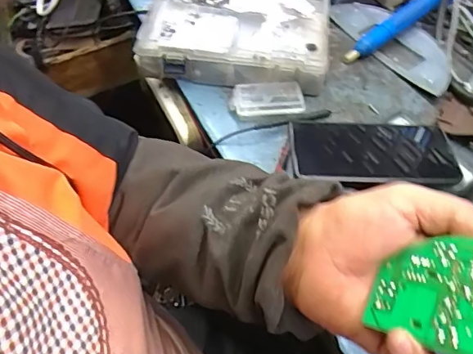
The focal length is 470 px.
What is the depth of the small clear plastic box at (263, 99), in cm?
56.5
